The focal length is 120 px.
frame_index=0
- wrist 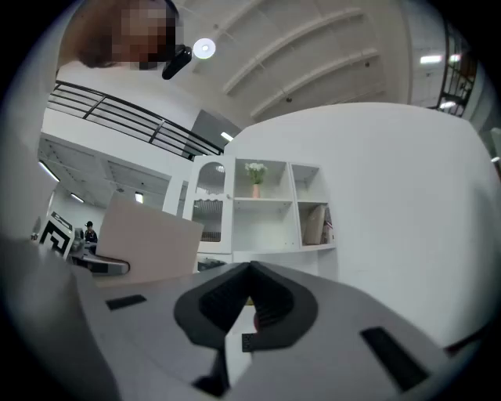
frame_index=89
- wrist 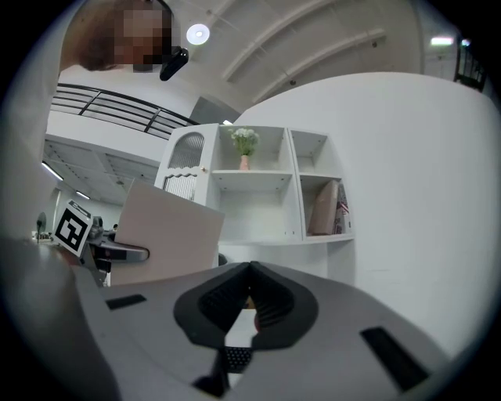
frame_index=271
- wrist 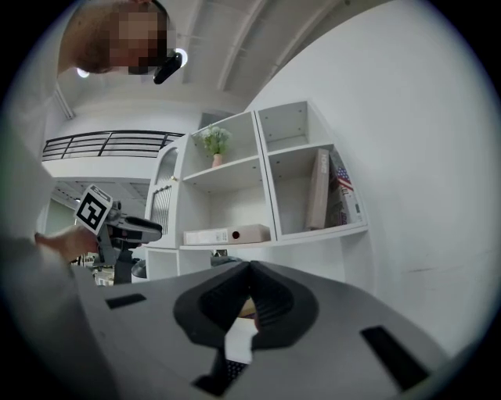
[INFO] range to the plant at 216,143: 57.1 centimeters
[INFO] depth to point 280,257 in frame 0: 107.9 centimeters
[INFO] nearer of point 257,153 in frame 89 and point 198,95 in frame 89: Point 257,153 in frame 89
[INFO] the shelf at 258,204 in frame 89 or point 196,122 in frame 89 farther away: Point 196,122 in frame 89
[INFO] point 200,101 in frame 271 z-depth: 299.3 centimeters
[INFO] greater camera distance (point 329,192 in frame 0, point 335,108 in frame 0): Point 335,108 in frame 0
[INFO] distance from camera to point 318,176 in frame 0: 89.6 centimeters
